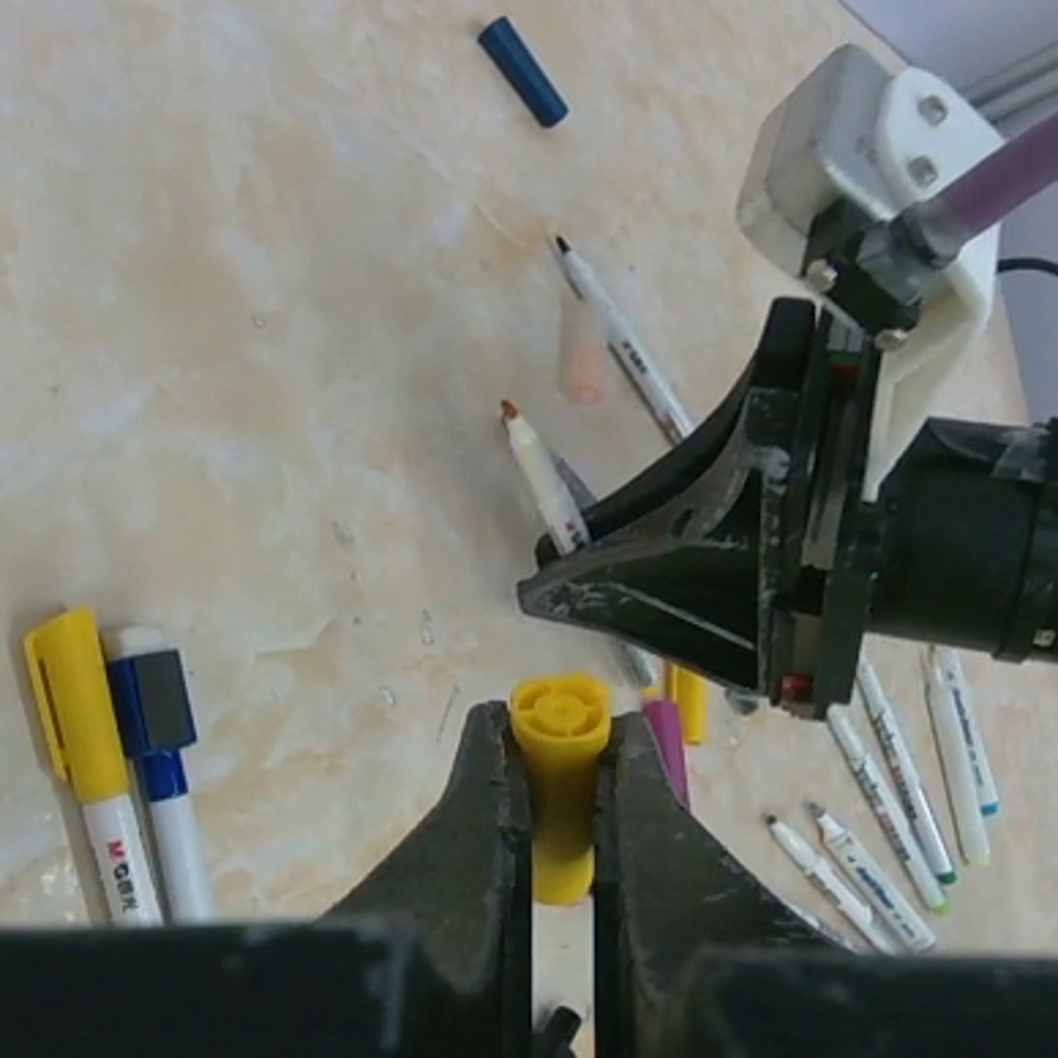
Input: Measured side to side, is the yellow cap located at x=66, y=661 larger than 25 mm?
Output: No.
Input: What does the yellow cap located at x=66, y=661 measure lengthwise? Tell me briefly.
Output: Best guess, 39 mm.
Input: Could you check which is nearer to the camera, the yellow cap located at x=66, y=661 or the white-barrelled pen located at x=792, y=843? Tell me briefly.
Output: It looks like the yellow cap is nearer.
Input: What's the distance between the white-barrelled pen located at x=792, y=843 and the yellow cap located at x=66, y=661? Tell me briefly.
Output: It comes to 292 mm.
